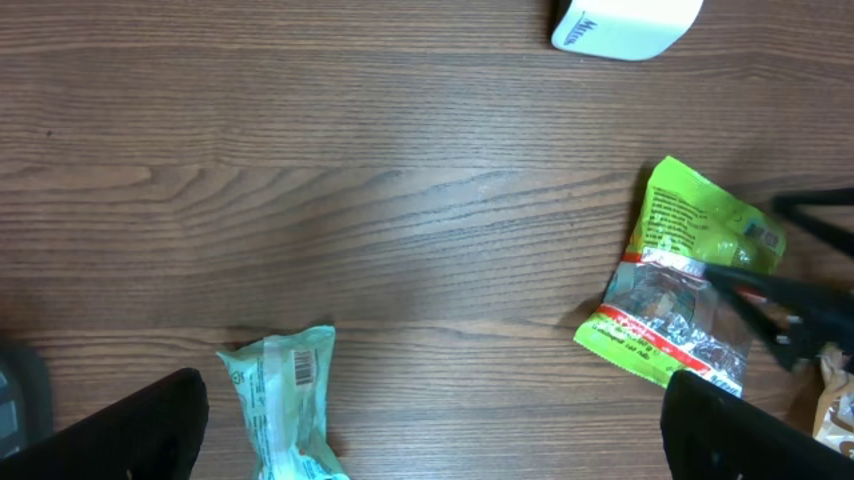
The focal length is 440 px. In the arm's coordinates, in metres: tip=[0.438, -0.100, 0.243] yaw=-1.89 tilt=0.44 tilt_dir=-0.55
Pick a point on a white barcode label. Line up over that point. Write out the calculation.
White barcode label: pixel (303, 358)
Spot straight below the gripper: (393, 275)
Gap right in the picture ≈ -0.067 m
Gap up in the picture ≈ -0.059 m
Picture right, in the arm's axes = (cos(yaw), sin(yaw)) = (cos(-1.89), sin(-1.89)) = (-0.314, -0.949)
Picture up, in the arm's axes = (-sin(yaw), cos(yaw)) = (0.949, -0.314)
Move = gap right × picture right + gap up × picture up = -0.067 × (-0.314, -0.949) + (-0.059) × (0.949, -0.314) = (-0.035, 0.082) m
New position = tip + move = (0.438, -0.100) + (-0.035, 0.082) = (0.403, -0.018) m
Distance to move = √((-0.035)² + 0.082²) = 0.089 m
Lined up to begin with (within 0.02 m)? 0.089 ≥ 0.02, so no
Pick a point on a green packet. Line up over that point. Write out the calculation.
Green packet: pixel (657, 331)
Spot straight below the gripper: (393, 275)
Gap right in the picture ≈ 0.194 m
Gap up in the picture ≈ -0.038 m
Picture right, in the arm's axes = (cos(yaw), sin(yaw)) = (cos(-1.89), sin(-1.89)) = (-0.314, -0.949)
Picture up, in the arm's axes = (-sin(yaw), cos(yaw)) = (0.949, -0.314)
Move = gap right × picture right + gap up × picture up = 0.194 × (-0.314, -0.949) + (-0.038) × (0.949, -0.314) = (-0.097, -0.172) m
New position = tip + move = (0.438, -0.100) + (-0.097, -0.172) = (0.341, -0.272) m
Distance to move = √((-0.097)² + (-0.172)²) = 0.197 m
Lined up to begin with (within 0.02 m)? 0.197 ≥ 0.02, so no
